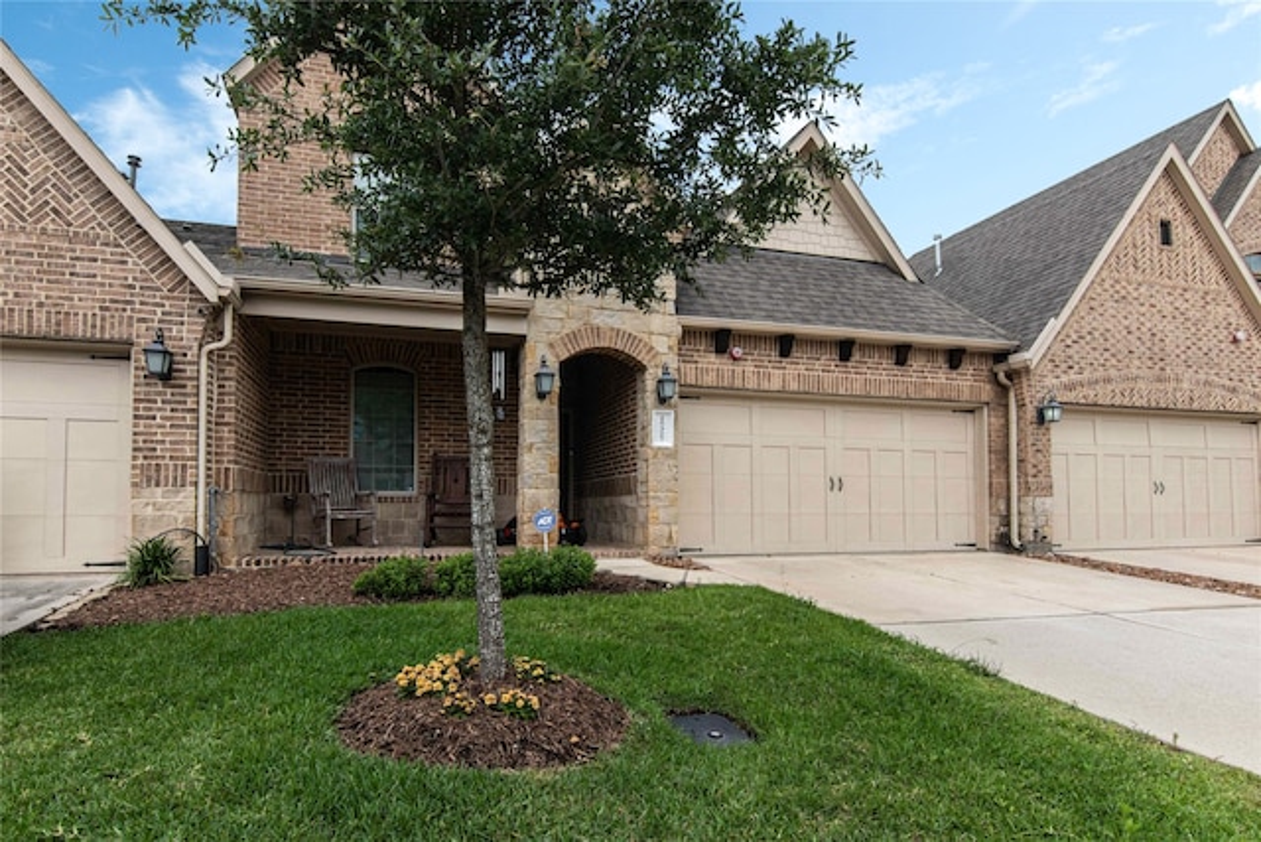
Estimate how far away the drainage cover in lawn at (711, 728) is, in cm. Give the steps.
Edge pixels: (669, 717), (753, 738)
Real size: about 41.9 cm
Apparent size = sqrt((753 - 669)^2 + (738 - 717)^2) = 87 px
Focal length: about 770 px
Depth = focal length * real size / apparent size = 770 * 41.9 / 87 = 370.8 cm
